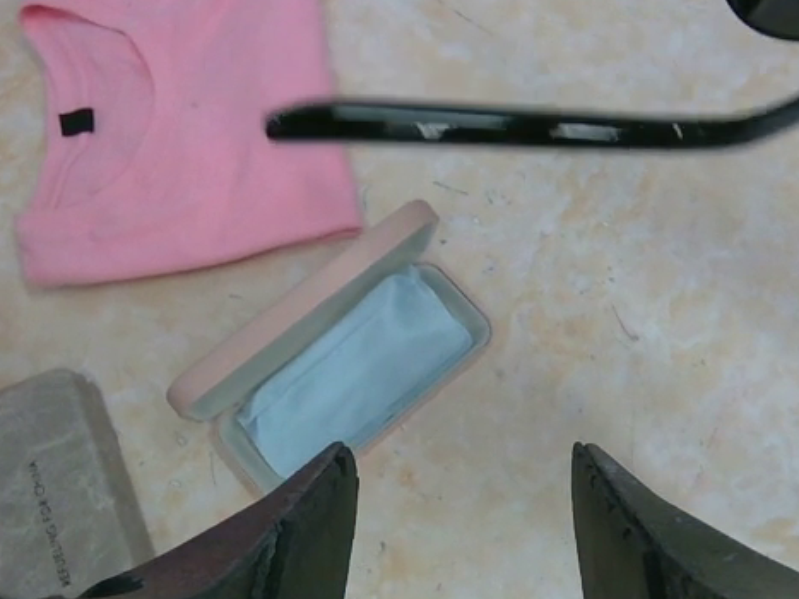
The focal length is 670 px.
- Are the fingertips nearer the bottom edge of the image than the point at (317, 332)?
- Yes.
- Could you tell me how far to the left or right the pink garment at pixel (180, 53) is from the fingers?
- Left by 18.7 cm.
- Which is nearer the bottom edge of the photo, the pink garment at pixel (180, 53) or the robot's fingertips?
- The robot's fingertips.
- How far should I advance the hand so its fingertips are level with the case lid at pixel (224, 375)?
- 11.6 cm.
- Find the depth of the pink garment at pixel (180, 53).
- 43.0 cm.
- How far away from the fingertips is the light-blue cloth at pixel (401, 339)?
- 25.2 cm.
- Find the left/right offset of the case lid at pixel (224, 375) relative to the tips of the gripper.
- Left by 11.1 cm.
